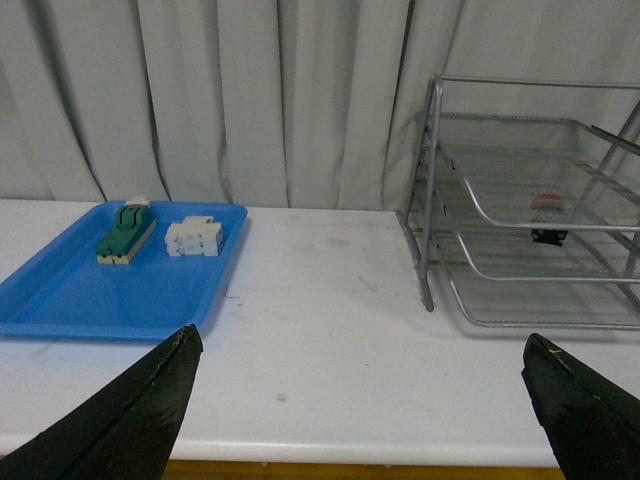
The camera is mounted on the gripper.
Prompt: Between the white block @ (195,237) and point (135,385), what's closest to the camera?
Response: Point (135,385)

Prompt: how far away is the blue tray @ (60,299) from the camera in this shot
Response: 510 millimetres

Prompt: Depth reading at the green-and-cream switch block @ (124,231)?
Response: 615 millimetres

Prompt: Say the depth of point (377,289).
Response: 545 millimetres

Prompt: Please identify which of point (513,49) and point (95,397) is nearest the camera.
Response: Point (95,397)

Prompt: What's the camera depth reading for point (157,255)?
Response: 601 millimetres

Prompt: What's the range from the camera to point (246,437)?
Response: 353 millimetres

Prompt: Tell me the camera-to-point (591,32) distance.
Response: 577 millimetres

